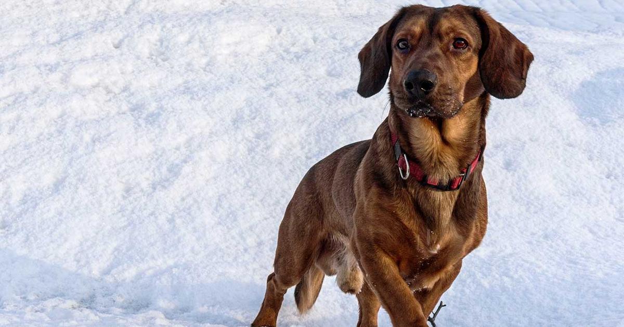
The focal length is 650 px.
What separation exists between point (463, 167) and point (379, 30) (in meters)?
0.90

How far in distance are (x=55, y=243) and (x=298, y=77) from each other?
324cm

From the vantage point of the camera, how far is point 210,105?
6.76 metres

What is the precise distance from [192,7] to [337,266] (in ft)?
16.9

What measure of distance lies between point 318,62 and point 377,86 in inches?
156

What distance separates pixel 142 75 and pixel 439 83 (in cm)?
481

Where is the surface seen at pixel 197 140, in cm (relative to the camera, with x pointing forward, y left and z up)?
(630, 111, 22)

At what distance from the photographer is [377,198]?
10.6ft

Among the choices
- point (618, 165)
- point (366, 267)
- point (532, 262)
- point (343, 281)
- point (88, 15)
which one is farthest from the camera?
point (88, 15)

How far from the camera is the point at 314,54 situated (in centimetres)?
760

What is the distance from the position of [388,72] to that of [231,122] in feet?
10.7

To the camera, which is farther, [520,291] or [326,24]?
[326,24]

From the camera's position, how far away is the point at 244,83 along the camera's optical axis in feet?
23.4

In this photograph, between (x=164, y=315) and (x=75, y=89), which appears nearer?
(x=164, y=315)

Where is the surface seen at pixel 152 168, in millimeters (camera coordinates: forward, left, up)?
(5926, 1459, -45)

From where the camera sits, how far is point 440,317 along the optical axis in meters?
4.78

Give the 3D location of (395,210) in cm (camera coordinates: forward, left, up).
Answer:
(319, -41, -23)

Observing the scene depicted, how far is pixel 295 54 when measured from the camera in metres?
7.64

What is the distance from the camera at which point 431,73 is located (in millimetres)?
2918

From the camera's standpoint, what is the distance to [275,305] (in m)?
4.59

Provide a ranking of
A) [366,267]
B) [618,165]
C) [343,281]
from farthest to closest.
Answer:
[618,165] > [343,281] > [366,267]

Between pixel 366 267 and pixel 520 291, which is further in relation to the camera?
pixel 520 291

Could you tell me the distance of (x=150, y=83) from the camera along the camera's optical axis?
23.0 feet
